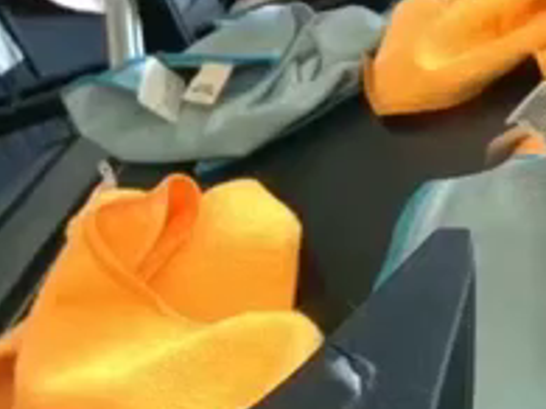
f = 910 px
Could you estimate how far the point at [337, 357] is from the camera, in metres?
0.074 m

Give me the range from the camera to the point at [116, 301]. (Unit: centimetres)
41.4 cm

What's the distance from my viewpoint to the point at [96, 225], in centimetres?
44.0 cm

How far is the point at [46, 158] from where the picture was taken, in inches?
151.8 in

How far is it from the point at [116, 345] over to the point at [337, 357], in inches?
13.1 in

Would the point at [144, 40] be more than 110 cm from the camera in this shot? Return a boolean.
false

